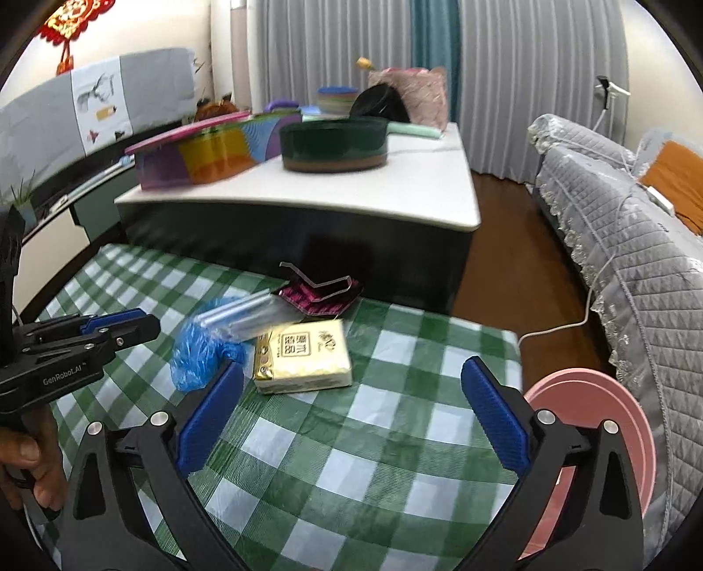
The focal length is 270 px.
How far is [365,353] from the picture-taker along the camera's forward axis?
0.23 meters

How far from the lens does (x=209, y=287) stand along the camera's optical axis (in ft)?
0.98

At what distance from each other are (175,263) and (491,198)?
1.59 meters

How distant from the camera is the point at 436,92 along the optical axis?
1.846 ft

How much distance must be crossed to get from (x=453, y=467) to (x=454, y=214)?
0.20 metres

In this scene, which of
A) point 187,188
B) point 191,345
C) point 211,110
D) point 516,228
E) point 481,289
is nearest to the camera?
point 191,345

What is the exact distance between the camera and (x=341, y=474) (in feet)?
0.49

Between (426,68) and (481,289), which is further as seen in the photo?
(426,68)

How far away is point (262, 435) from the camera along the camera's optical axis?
0.560 feet

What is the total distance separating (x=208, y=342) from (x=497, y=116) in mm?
2107

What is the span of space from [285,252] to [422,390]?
0.19 meters

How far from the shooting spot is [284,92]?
176.2 centimetres

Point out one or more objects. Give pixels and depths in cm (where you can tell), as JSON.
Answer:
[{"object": "grey pleated curtains", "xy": [527, 66]}, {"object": "shiny gold foil packet", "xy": [303, 360], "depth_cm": 19.2}, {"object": "checked cloth", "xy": [352, 461], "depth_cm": 15.7}, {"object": "white-topped low table", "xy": [308, 237], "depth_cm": 25.5}]

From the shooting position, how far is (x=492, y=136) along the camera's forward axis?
1.54 metres

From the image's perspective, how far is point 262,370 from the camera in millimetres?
185

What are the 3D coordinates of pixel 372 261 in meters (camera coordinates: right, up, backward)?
(0.019, 0.025, -0.247)

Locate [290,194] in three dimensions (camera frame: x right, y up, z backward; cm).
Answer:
(-5.9, 9.1, -24.8)

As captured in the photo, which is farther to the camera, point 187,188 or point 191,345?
point 187,188
